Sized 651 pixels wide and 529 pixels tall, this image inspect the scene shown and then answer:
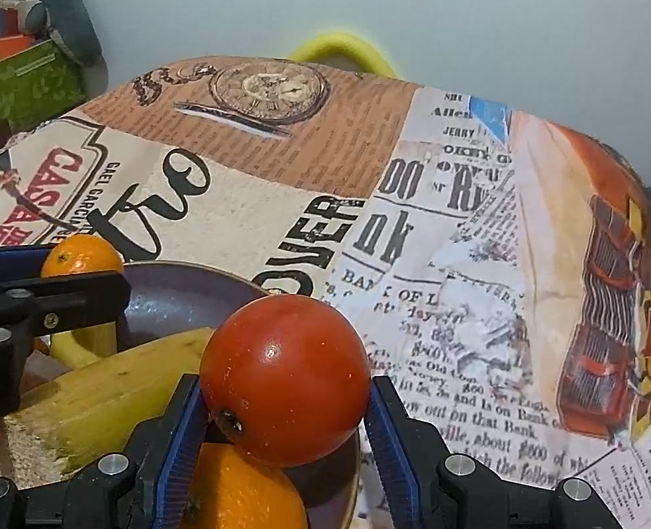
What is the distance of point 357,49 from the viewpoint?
1.030 meters

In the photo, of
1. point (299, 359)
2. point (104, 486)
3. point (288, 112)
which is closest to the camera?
point (104, 486)

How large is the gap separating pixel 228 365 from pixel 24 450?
0.183 ft

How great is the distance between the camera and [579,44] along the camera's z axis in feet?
2.766

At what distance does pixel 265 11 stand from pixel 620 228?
110.6 centimetres

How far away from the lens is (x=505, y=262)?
254 millimetres

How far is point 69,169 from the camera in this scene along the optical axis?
317 mm

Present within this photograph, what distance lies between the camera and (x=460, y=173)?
0.332 metres

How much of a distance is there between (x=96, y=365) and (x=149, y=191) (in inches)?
9.28

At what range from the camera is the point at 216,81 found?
0.412 meters

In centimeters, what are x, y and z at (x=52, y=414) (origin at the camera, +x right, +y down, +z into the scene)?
(-6.4, 3.5, 7.7)

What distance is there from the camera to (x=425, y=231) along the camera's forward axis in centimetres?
28.8

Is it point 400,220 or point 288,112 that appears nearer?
point 400,220

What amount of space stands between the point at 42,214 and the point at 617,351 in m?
0.438

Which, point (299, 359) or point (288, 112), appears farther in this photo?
point (288, 112)

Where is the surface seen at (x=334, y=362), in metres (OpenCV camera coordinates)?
(0.002, 0.024, 0.099)

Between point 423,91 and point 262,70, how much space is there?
188mm

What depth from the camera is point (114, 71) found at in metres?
1.250

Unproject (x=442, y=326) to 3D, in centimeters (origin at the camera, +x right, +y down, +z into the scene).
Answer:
(6.7, 3.4, 22.5)

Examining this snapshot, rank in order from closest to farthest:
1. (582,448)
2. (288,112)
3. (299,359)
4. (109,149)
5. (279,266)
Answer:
(299,359) < (582,448) < (279,266) < (109,149) < (288,112)

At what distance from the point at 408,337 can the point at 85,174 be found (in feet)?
0.998

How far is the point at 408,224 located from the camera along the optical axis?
0.292 metres

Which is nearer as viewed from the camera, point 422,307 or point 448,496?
point 448,496
